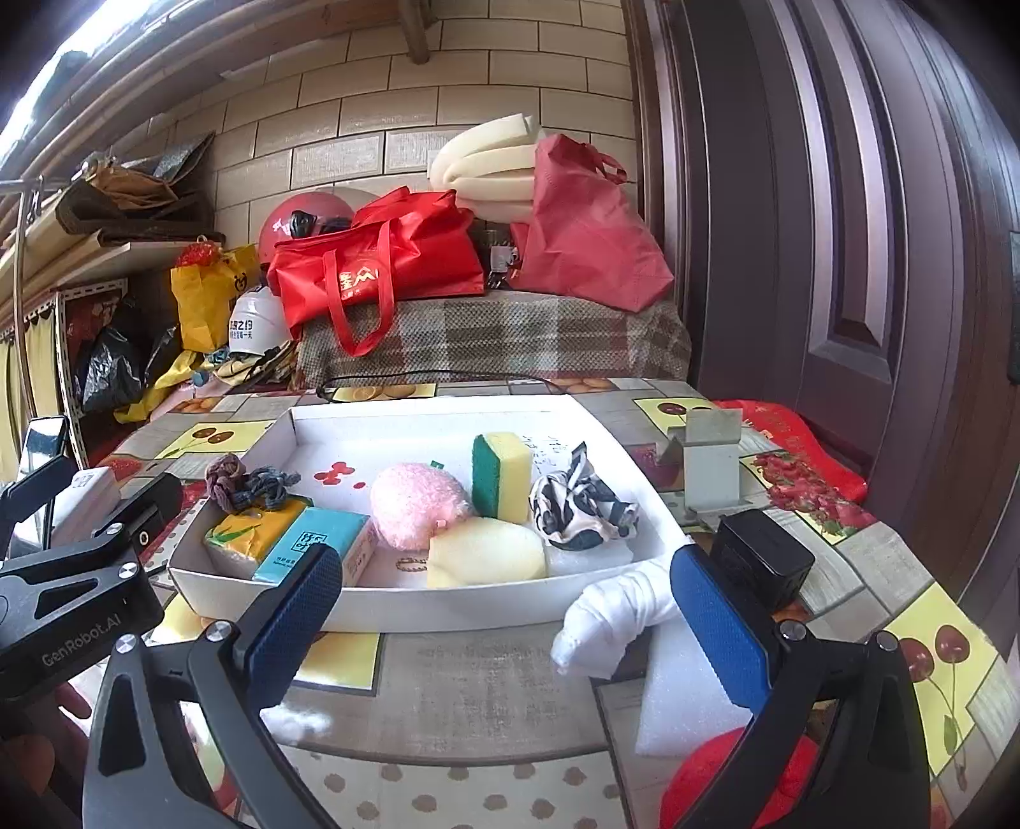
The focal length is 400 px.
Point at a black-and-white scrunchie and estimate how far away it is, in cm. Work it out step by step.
Position in the image: (575, 511)
Opposite edges: (549, 473), (606, 540)
Size in pixels = sqrt((606 - 549)**2 + (540 - 473)**2) = 88 px
Physical size ~ 4.9 cm
Depth = focal length * physical size / size in pixels = 400 * 4.9 / 88 = 22.3 cm
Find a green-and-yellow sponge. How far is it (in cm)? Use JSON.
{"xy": [501, 458], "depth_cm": 24.1}
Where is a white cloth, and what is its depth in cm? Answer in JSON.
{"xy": [607, 617], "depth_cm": 14.5}
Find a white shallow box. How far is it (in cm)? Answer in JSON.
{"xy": [373, 435], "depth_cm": 38.5}
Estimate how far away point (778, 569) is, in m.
0.17
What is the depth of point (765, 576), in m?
0.18
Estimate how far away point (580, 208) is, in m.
0.59
